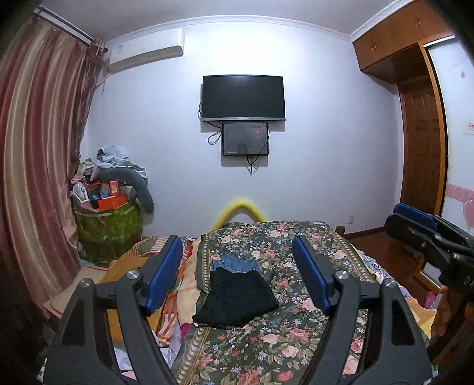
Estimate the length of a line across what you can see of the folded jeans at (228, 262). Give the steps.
Actual span ≈ 20.0 cm
Edges: (211, 261), (258, 266)
Span in pixels = √((258 − 211)² + (266 − 261)²) = 47 px
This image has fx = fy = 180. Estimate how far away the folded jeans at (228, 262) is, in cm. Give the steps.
Distance from the camera = focal length × actual span ÷ span in pixels = 180 × 20.0 ÷ 47 = 76.6 cm
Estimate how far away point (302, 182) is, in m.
1.693
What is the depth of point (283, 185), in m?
1.689
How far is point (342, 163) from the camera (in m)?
1.674
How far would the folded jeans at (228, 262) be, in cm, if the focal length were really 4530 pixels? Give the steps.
Distance from the camera = focal length × actual span ÷ span in pixels = 4530 × 20.0 ÷ 47 = 1927.7 cm
